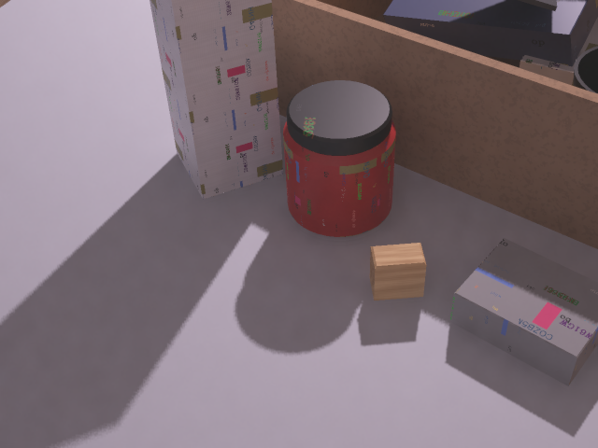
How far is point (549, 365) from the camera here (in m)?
0.52

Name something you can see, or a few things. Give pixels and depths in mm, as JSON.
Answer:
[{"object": "jar", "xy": [339, 158], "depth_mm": 569}]

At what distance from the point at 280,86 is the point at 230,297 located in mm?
223

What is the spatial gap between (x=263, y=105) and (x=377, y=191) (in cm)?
11.2

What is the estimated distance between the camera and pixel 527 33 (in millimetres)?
713

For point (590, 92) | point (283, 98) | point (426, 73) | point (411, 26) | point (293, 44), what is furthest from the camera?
point (411, 26)

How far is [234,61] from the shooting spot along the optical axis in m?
0.59

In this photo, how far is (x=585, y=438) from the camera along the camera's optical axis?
0.49 m

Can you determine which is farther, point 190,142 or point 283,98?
point 283,98

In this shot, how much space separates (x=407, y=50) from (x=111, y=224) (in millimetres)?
264

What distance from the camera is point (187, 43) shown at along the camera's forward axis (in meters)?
0.57

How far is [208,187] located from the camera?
25.81 inches

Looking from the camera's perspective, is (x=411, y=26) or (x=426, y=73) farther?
(x=411, y=26)

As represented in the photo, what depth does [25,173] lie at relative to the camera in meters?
0.70

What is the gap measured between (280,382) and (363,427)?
0.06m

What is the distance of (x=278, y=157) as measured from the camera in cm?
66.7

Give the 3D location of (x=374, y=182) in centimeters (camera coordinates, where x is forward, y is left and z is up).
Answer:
(58.9, -5.4, 3.0)

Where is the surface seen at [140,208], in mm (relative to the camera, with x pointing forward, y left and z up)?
(657, 127, 12)
